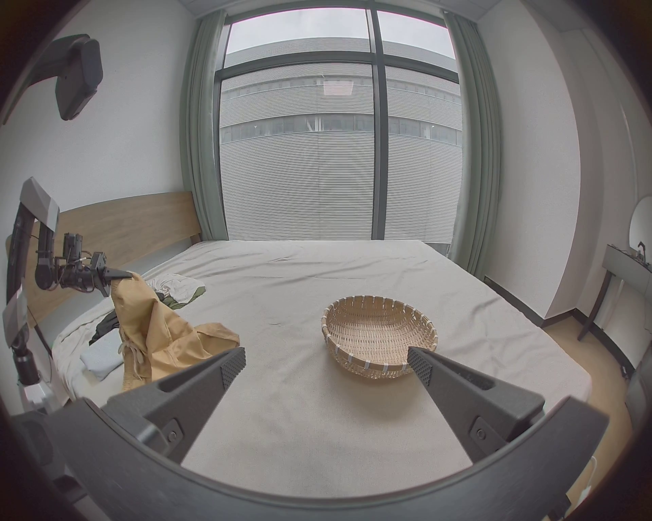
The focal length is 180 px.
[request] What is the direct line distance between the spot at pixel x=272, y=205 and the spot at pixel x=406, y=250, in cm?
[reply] 113.1 centimetres
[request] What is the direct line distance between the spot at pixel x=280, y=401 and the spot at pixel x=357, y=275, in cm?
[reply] 60.1 centimetres
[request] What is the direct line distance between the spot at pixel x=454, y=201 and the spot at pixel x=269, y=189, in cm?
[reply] 160.6 centimetres
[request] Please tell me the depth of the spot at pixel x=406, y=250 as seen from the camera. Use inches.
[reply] 45.3 inches
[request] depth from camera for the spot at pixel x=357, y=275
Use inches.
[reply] 31.3 inches
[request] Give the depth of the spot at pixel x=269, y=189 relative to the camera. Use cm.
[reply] 140.1 centimetres
